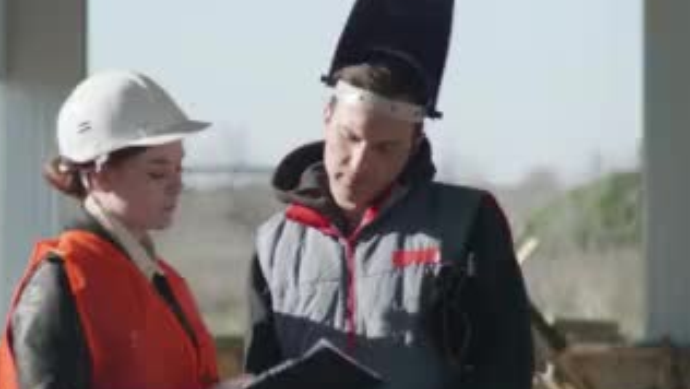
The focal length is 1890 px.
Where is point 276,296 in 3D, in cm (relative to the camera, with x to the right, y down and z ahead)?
(-11, 17, 315)

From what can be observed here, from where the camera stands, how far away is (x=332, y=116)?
3.11 metres

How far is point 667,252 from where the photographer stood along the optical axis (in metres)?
13.1

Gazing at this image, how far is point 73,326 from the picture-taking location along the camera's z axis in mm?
2834

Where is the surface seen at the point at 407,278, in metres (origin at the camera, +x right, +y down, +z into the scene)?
(0.10, 0.13, 3.02)

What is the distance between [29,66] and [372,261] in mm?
10036

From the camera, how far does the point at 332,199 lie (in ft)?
10.3

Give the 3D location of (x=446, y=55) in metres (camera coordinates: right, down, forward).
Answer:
(0.17, -0.23, 3.18)

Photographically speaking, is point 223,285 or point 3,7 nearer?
point 3,7

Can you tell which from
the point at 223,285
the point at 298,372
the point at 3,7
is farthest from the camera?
the point at 223,285

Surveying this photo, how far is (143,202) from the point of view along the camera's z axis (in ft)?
9.87

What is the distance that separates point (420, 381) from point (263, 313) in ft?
0.98

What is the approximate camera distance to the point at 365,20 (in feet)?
10.3

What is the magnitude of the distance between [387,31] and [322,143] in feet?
0.87

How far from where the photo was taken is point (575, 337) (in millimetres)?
13211

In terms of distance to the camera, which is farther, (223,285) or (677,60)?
(223,285)

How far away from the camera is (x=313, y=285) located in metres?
3.09

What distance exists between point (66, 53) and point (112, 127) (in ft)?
32.7

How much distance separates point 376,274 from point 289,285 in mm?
169

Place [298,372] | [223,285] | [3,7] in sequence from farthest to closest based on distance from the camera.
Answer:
[223,285] → [3,7] → [298,372]

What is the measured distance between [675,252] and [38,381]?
35.0 feet

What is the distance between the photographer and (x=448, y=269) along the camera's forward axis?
3003 mm

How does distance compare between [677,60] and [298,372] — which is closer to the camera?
[298,372]
